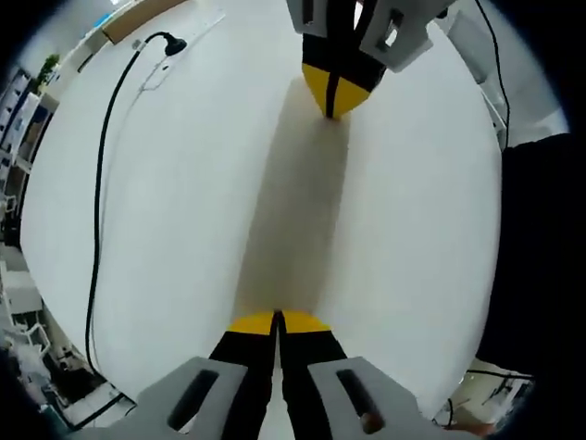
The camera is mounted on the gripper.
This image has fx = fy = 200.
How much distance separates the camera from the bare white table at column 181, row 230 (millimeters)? The bare white table at column 181, row 230 sits about 146 millimeters away.
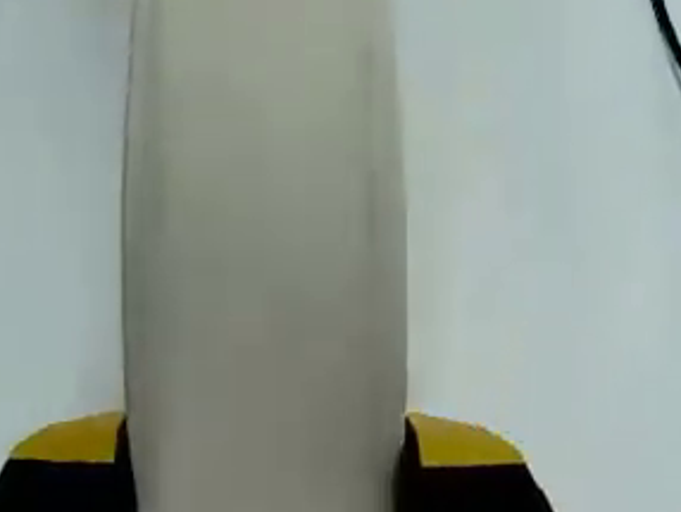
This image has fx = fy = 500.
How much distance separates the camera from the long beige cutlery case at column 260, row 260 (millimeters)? The long beige cutlery case at column 260, row 260 sits about 102 millimeters away.
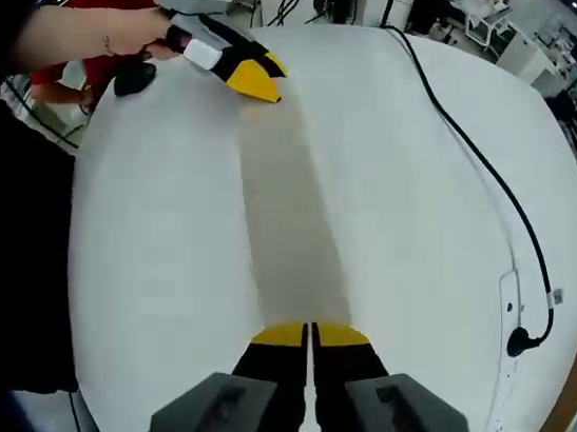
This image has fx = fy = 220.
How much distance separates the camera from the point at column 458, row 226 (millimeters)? The point at column 458, row 226 sits about 170 millimeters away.
